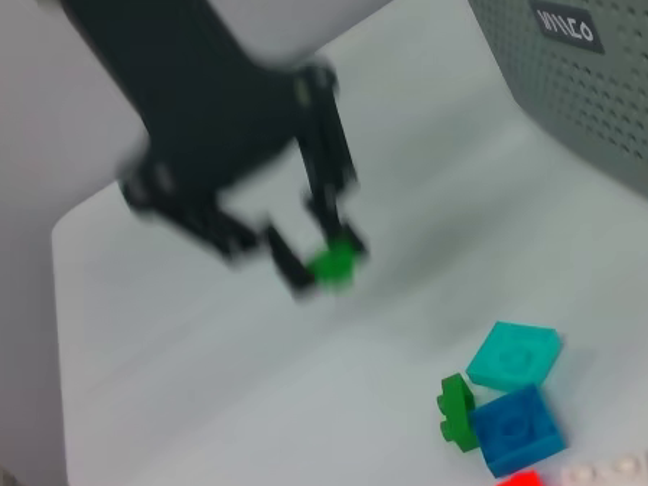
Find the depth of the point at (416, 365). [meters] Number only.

0.431

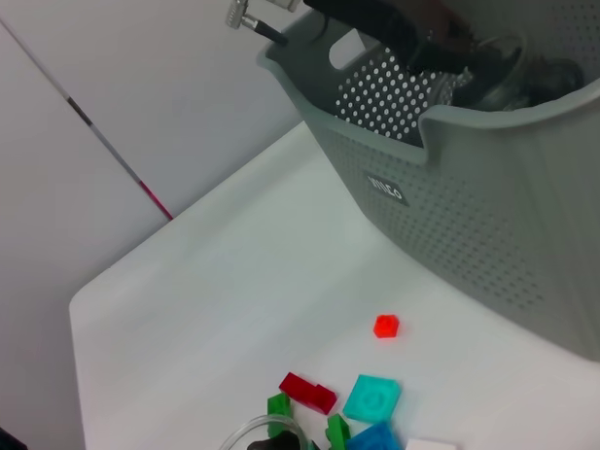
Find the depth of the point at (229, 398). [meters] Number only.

0.507

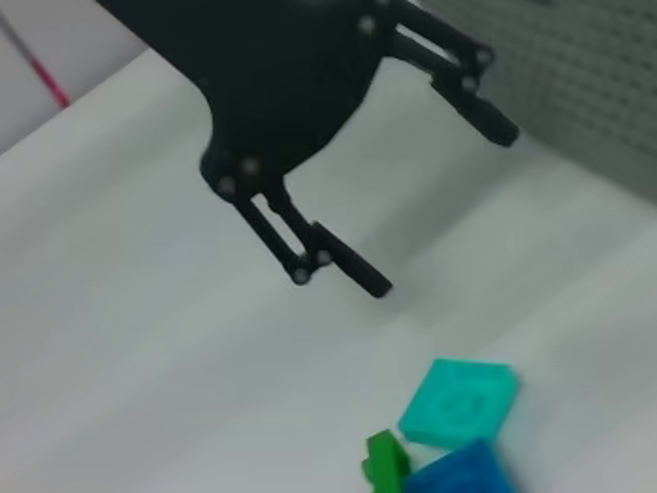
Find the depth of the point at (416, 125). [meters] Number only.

0.561

